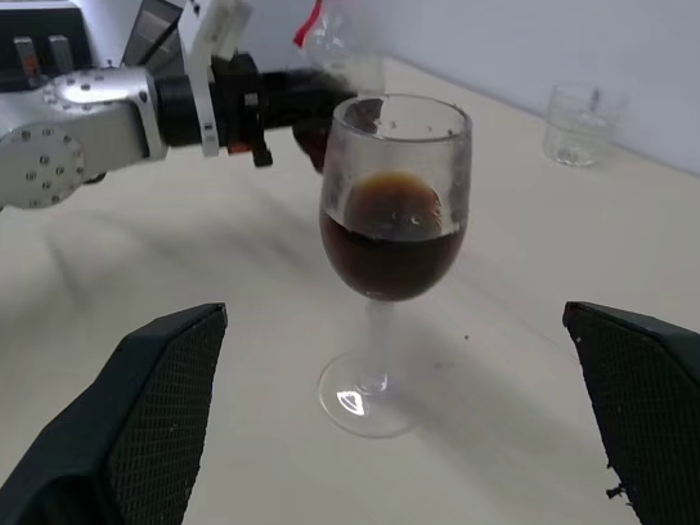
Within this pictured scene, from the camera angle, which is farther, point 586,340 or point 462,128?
point 462,128

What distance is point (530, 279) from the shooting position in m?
0.425

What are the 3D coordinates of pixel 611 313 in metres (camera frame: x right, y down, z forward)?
(0.047, 0.009, 0.091)

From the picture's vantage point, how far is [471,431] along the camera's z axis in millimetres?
302

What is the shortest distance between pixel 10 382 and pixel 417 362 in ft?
0.845

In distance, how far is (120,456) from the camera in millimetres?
60

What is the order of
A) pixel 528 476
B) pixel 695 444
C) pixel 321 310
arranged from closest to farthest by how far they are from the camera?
pixel 695 444 → pixel 528 476 → pixel 321 310

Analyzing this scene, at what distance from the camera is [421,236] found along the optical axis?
220mm

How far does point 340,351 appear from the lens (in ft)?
1.134

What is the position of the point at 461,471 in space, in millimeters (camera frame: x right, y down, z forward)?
(62, 116, 281)

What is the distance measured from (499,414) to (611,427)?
0.239 m

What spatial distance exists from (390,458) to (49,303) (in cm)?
26.7

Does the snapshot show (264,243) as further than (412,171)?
Yes

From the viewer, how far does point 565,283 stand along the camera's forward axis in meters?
0.424

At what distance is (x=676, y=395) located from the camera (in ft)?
0.234

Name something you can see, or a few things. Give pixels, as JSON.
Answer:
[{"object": "glass", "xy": [390, 257]}]

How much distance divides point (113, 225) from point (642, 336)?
448 mm

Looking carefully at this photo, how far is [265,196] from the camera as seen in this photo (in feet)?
1.642
